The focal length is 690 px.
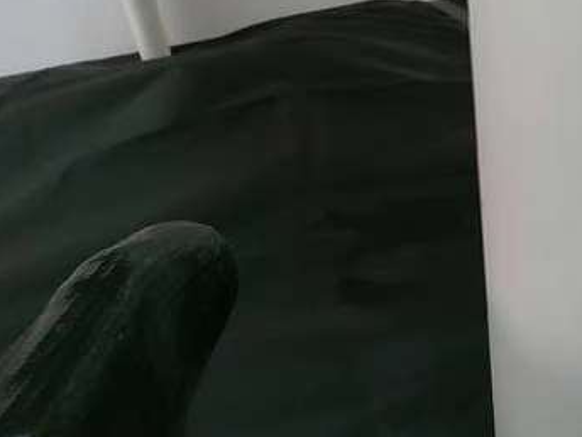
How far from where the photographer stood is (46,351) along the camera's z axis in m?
0.068

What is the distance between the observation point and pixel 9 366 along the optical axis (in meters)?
0.067

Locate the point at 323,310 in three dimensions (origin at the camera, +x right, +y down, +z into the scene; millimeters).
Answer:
(11, 29, 223)

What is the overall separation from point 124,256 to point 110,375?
0.054 feet

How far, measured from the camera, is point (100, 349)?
0.225ft

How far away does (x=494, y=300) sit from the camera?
7.3 centimetres

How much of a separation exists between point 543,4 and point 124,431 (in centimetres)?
5.5

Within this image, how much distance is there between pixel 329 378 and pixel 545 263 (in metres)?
0.135

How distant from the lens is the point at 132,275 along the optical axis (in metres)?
0.077

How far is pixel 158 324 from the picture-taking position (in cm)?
7.6

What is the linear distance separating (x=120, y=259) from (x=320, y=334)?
13.8cm

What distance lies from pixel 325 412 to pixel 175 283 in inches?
4.32

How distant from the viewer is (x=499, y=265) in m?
0.069

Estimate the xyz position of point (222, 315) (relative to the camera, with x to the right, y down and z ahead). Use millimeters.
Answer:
(-9, 13, 94)

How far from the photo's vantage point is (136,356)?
0.072 meters

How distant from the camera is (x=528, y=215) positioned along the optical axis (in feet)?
0.204

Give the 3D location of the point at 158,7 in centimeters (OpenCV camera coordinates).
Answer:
(-12.2, -19.6, 64.2)

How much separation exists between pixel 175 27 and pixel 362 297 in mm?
488
